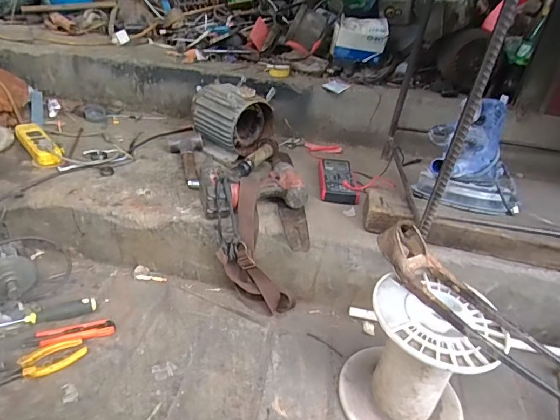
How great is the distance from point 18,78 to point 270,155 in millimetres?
893

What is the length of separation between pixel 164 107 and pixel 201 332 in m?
0.826

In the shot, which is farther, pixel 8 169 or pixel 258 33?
pixel 258 33

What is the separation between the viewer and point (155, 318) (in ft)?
2.820

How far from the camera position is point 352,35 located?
1.335m

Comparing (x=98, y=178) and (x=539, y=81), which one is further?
(x=539, y=81)

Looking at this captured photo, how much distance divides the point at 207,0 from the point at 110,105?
86.6 cm

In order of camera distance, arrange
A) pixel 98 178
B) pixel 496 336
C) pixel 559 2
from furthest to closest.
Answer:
pixel 559 2 → pixel 98 178 → pixel 496 336

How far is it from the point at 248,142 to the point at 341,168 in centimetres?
27.2

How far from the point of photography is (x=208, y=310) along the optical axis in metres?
0.903

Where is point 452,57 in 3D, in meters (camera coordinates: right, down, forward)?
(0.562, -0.498, 1.351)

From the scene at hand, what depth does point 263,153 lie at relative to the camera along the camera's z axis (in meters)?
1.116

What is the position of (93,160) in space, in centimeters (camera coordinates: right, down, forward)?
(-48.3, -12.9, 106.0)

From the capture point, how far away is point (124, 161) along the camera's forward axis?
1073 mm

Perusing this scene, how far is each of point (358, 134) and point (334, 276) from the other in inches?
22.84

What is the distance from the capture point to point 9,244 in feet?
3.173

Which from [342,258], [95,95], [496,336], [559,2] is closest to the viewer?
[496,336]

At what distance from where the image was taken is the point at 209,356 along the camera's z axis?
80.0 centimetres

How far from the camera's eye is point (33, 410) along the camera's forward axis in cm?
66.4

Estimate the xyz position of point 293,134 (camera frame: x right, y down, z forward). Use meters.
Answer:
(0.044, -0.246, 1.335)

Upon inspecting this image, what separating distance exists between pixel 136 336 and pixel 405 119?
3.286 ft

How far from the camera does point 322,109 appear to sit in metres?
1.309

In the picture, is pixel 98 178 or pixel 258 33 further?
pixel 258 33
